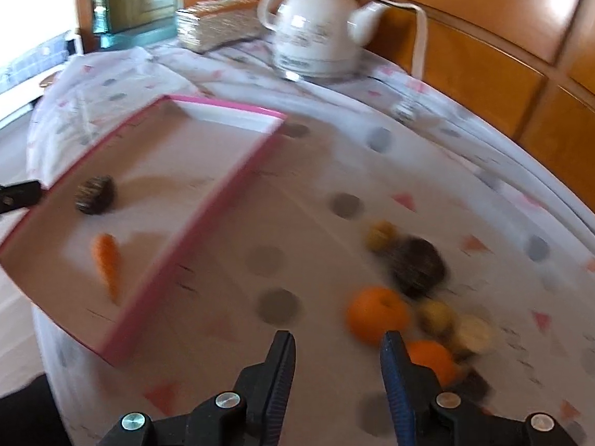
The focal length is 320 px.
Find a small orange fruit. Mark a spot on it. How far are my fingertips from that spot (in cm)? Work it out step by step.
Where the fingertips would meet: at (339, 342), depth ≈ 12.9 cm
Small orange fruit: at (377, 309), depth ≈ 20.7 cm
Forward = object depth − fingertip depth = 20.7 − 12.9 = 7.8 cm
Right of the fingertips ≈ 2.5 cm
Down from the fingertips ≈ 0.0 cm
Total distance = √(forward² + right² + down²) = √(7.8² + 2.5² + 0.0²) = 8.2 cm
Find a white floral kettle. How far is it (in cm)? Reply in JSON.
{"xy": [319, 25], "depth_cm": 39.6}
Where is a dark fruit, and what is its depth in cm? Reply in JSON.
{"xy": [97, 194], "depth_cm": 23.3}
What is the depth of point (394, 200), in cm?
31.8
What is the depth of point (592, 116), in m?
0.29
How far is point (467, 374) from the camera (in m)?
0.19
